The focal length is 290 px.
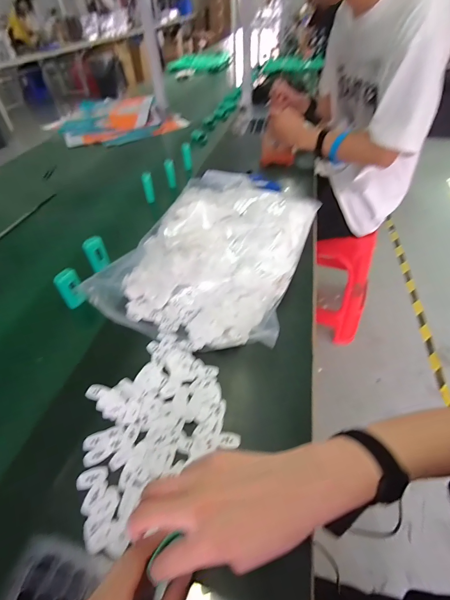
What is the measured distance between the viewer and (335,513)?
213 millimetres

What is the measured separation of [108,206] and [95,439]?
0.810 meters

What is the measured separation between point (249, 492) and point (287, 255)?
399mm

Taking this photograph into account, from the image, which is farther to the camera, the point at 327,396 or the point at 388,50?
the point at 327,396

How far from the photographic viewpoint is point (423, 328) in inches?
54.05

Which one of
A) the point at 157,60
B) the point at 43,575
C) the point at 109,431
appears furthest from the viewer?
the point at 157,60

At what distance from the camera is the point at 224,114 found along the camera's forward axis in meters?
1.356

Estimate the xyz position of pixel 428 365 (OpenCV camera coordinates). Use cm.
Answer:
(87.9, 28.9, 128.4)

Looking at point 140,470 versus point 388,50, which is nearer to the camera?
point 140,470

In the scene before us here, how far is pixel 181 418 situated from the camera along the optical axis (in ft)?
1.221

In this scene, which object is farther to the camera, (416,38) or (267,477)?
(416,38)

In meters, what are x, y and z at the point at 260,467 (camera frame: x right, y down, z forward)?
(0.027, 0.128, 0.220)

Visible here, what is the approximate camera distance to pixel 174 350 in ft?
1.467

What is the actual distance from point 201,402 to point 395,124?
0.816m

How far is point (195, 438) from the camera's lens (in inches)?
13.93

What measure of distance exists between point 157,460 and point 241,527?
0.557ft

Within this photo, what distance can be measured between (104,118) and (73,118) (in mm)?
171

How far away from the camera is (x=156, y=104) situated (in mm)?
1475

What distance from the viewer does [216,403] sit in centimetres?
38.7

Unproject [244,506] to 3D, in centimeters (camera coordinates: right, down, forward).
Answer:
(1.4, 14.7, 20.3)

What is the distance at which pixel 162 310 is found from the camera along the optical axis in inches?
19.82

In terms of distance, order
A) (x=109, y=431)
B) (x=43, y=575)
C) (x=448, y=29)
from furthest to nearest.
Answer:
1. (x=448, y=29)
2. (x=109, y=431)
3. (x=43, y=575)

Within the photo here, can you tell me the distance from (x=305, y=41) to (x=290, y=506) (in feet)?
8.517
